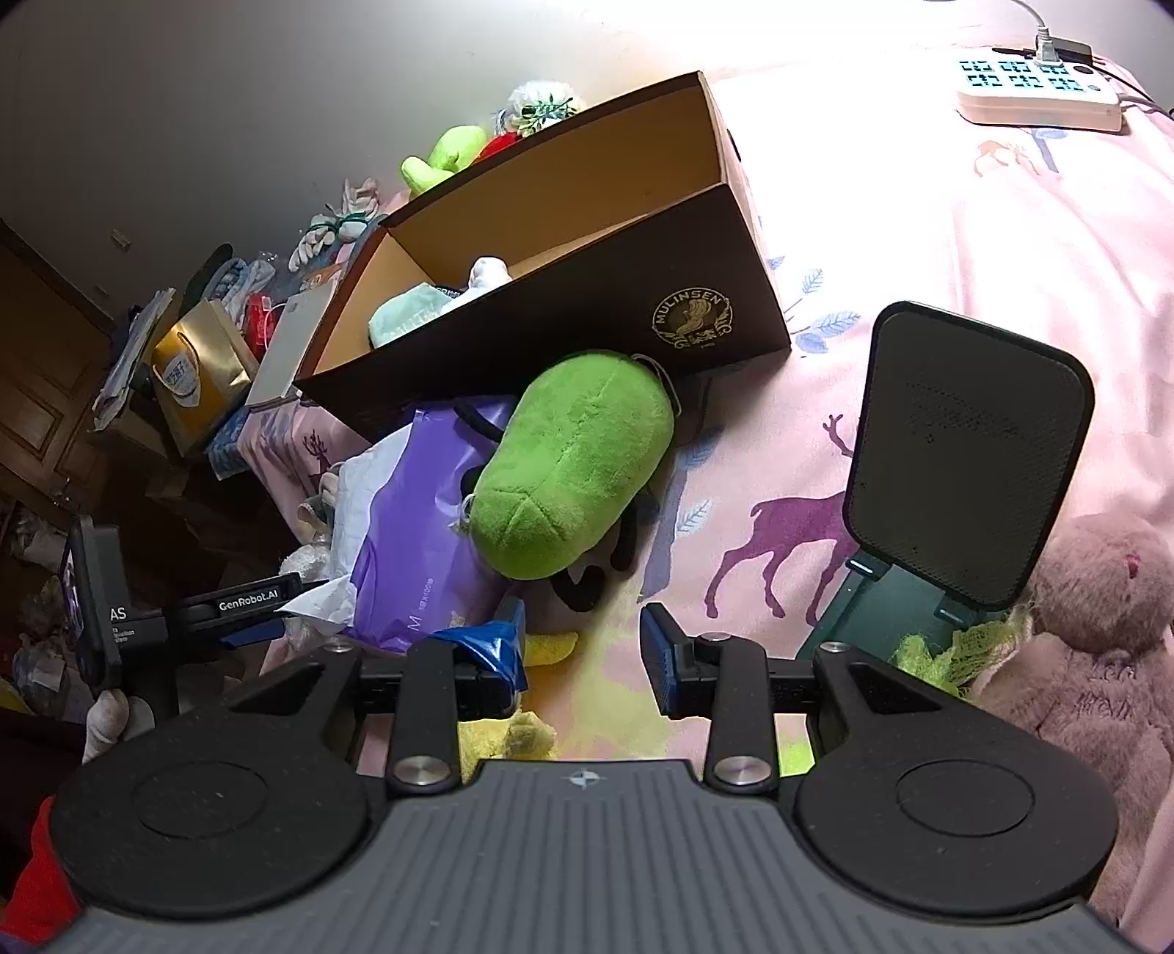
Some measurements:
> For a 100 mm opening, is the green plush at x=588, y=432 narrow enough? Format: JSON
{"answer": true}
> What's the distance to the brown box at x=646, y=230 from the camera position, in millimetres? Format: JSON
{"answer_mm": 228}
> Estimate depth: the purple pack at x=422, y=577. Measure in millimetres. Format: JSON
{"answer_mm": 248}
